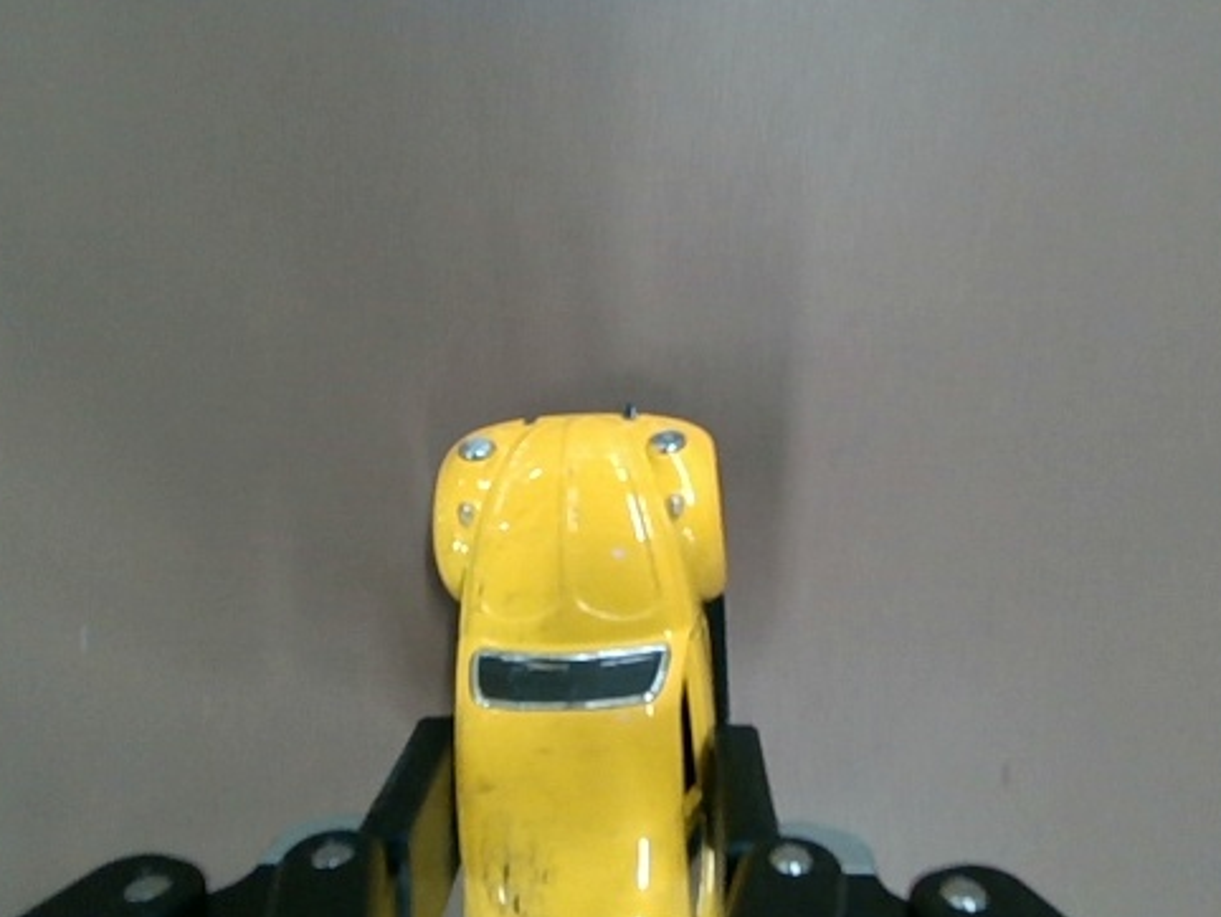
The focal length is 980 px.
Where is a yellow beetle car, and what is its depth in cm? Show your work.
Position in the image: (576, 520)
Opposite edges: (457, 729), (717, 711)
Span in the image = √((717 − 457)² + (729 − 711)²) = 261 px
True span ≈ 3.8 cm
Distance from the camera = focal length × true span / span in the image = 980 × 3.8 / 261 = 14.3 cm
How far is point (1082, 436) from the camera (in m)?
0.18
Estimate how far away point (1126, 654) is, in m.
0.18
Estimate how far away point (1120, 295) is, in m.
0.18
